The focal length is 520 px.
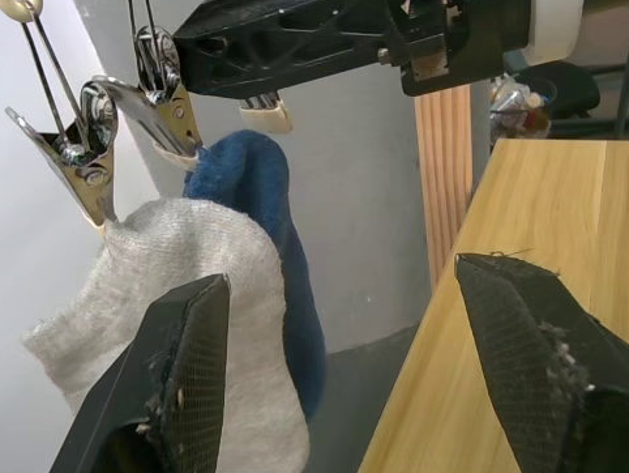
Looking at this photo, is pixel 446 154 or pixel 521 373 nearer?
pixel 521 373

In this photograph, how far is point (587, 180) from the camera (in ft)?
1.464

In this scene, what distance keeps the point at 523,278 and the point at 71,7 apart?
35.25 inches

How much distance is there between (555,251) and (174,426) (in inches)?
14.94

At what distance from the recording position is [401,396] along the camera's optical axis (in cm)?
31.4

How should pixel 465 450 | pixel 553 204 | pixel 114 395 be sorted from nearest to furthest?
pixel 114 395, pixel 465 450, pixel 553 204

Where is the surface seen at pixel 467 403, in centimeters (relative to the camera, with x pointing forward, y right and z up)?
(30.4, 9.2, -10.0)

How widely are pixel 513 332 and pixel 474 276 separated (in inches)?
0.77

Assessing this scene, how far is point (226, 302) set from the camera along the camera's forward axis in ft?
0.331

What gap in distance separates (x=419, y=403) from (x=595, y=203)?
0.782ft

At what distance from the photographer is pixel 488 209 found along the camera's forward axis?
1.469 feet

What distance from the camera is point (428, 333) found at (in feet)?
1.157

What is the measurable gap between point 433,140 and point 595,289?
0.210 m

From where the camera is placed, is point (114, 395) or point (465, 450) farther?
point (465, 450)

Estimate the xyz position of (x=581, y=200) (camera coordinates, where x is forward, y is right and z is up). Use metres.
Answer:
(0.427, 0.222, 0.030)

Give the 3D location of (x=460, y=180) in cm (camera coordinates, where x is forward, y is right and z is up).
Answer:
(49.8, 14.1, 5.3)

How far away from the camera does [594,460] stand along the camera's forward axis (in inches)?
2.59

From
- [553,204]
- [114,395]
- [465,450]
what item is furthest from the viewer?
[553,204]

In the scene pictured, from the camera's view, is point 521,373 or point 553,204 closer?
point 521,373

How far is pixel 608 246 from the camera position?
37.9 centimetres

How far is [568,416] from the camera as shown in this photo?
0.212 ft

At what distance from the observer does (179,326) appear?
7.6cm
